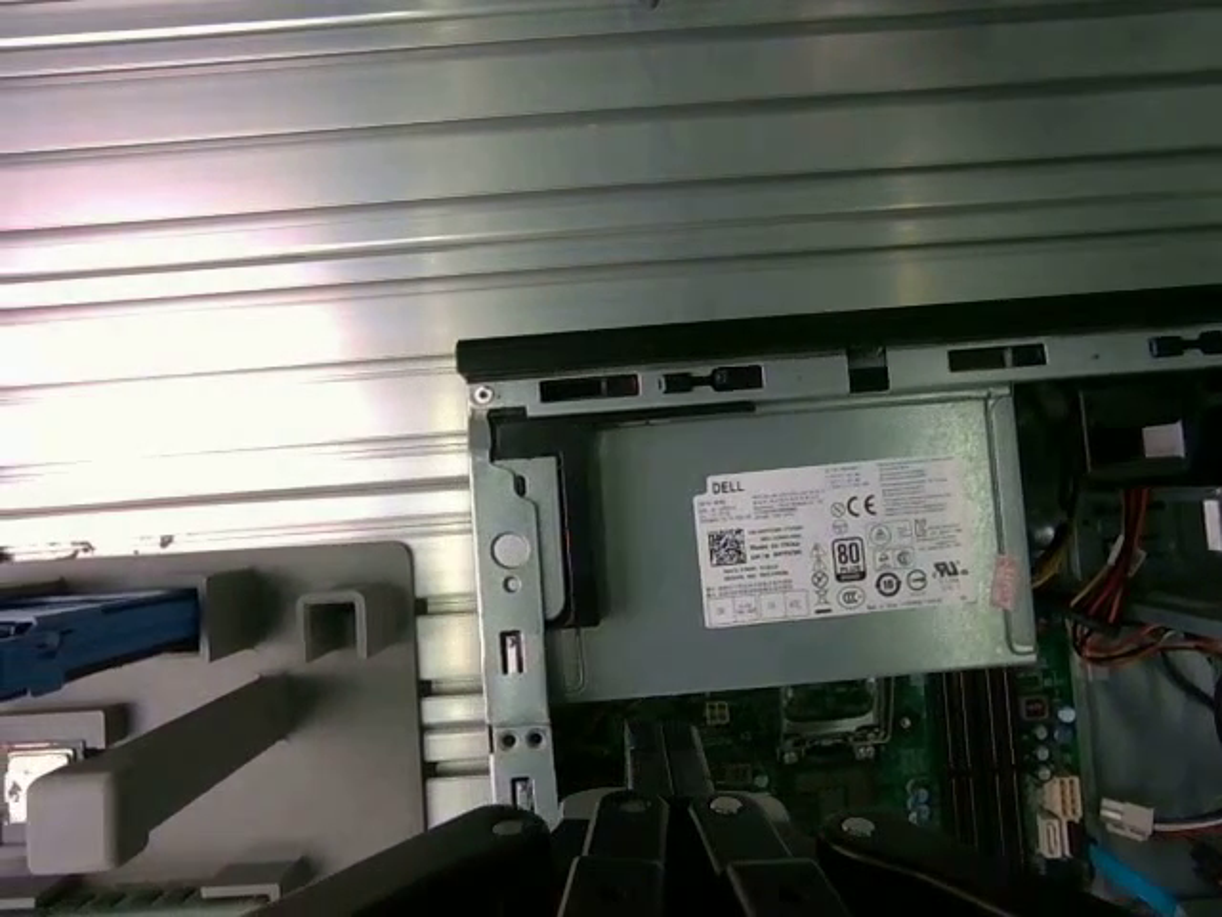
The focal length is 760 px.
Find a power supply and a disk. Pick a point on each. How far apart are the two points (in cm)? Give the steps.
Power supply: at (802, 554), depth ~ 21.2 cm
Disk: at (96, 637), depth ~ 26.4 cm
Gap in the image plane ~ 23.9 cm
Depth gap = 26.4 - 21.2 = 5.2 cm
Straight-line distance = sqrt(gap in the image plane**2 + depth gap**2) = sqrt(23.9**2 + 5.2**2) = 24.5 cm
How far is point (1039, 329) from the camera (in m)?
0.20
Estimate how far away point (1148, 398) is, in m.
0.22
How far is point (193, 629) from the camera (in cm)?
32.4
